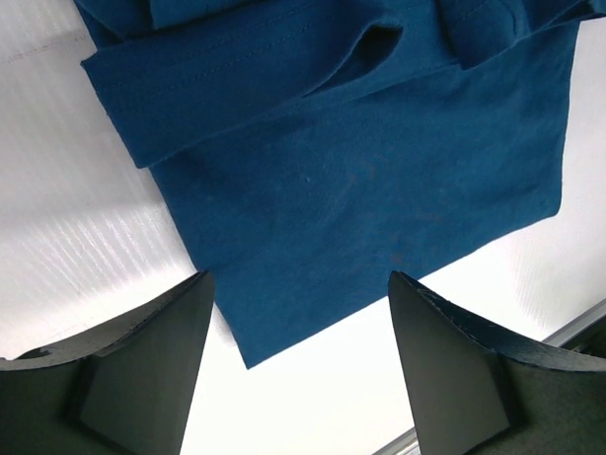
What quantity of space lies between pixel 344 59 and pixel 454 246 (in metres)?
0.16

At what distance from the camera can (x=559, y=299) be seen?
16.53 inches

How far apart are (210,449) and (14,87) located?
0.844ft

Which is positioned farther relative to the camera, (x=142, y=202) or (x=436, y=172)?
(x=436, y=172)

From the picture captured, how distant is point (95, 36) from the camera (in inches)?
4.92

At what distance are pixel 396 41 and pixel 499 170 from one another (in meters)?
0.14

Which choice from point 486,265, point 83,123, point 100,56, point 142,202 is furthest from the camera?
point 486,265

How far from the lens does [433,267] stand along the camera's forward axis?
0.24 metres

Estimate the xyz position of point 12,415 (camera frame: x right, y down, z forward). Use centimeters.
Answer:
(-4.0, 2.5, 5.1)

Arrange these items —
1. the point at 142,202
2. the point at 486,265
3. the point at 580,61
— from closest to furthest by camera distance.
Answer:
the point at 142,202 < the point at 580,61 < the point at 486,265

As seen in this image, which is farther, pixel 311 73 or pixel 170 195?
pixel 170 195

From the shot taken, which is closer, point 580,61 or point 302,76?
point 302,76

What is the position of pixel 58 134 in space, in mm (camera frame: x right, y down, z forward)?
(-88, -33, 139)

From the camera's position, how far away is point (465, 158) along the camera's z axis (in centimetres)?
20.7

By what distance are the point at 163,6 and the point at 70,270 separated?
0.383 ft

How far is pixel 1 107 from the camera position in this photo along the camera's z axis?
128 millimetres

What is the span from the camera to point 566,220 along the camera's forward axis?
0.33m

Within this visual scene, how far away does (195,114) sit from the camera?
0.12m

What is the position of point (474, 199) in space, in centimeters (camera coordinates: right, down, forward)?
(9.9, -1.6, 22.6)

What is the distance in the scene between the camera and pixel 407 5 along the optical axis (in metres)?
0.14

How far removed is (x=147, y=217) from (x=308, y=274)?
8.5cm

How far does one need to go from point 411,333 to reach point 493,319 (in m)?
0.30

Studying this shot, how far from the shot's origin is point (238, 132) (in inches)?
5.94
